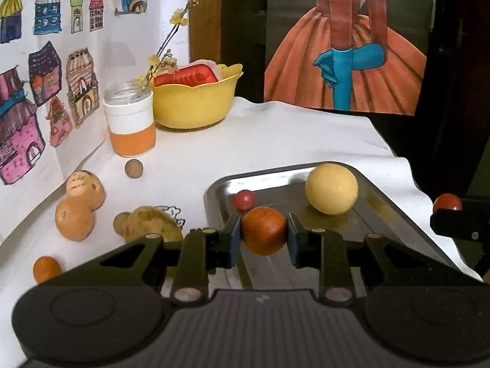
Input: Suppose a robot drags the brown ball a little to the left. Relative to the image, is that toward the centre or away from the centre?
A) away from the centre B) toward the centre
Output: A
Input: Rotating the image by a half turn, which half holds the metal tray seen at (x=393, y=219), right or left?
A) right B) left
Output: B
Input: If your gaze crosses the photo side to side and lands on the small red tomato seen at (x=243, y=199) earlier than the potato, which edge is it heading toward, right or left?
A) left B) right
Output: A
Input: To approach the yellow lemon from the side away from the small red tomato seen at (x=243, y=199), do I come in from the left or right, in the camera view?
A) right B) left
Output: A
Input: If you number the objects in this photo along a horizontal line so that the white-and-orange jar gets a larger number than the yellow lemon, do you start counting from the right or left?
A) left B) right
Output: B
Input: For the white-and-orange jar to be deleted by the crop, which half of the frame should be trimmed off, left or right?
A) right B) left
Output: B
